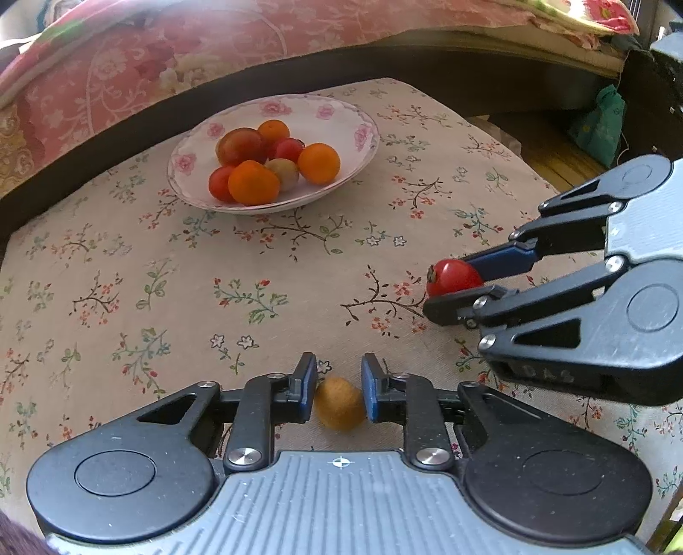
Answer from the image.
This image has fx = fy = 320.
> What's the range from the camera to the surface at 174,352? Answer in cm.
17.7 cm
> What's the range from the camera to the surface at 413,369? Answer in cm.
17.4 cm
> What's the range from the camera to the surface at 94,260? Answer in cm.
21.9 cm
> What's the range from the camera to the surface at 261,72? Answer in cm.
31.3 cm
